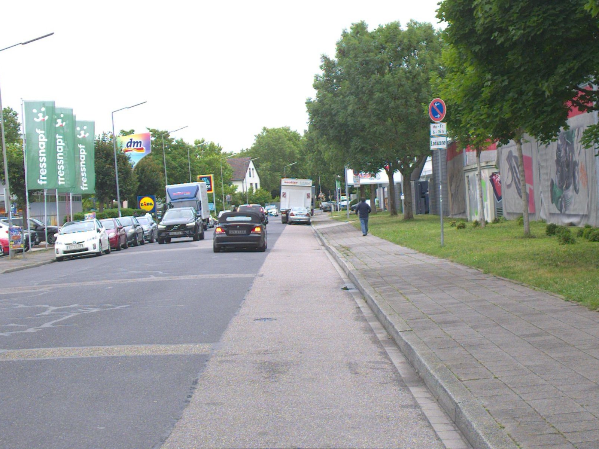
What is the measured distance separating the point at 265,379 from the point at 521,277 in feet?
31.9

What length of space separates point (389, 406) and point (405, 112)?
176 feet

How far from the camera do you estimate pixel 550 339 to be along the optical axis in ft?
39.8

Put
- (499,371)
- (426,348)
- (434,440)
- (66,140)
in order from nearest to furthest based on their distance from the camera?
(434,440) → (499,371) → (426,348) → (66,140)

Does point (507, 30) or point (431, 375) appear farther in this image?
point (507, 30)

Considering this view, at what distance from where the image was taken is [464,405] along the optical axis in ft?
28.8

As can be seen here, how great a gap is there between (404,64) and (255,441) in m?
56.9

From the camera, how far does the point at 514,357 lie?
11.1 metres

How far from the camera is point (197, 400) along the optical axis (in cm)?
981

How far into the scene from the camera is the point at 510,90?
2192cm

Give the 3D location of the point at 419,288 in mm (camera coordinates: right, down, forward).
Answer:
(1874, 996, 20140)

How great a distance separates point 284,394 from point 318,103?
56.3 meters

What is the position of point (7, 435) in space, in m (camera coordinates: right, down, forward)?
(-1.92, 1.38, 8.41)

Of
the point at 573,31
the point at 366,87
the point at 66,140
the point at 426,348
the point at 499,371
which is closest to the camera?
the point at 499,371

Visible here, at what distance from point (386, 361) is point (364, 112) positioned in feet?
169

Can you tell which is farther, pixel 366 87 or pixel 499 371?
pixel 366 87

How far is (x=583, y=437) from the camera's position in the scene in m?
7.52

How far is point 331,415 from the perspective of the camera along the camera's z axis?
9118mm

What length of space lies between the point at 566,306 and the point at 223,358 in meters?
4.70

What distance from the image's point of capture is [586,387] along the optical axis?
929 cm

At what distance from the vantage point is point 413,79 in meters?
62.5

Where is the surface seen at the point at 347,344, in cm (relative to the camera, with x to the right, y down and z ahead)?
(53, 129, 1395)
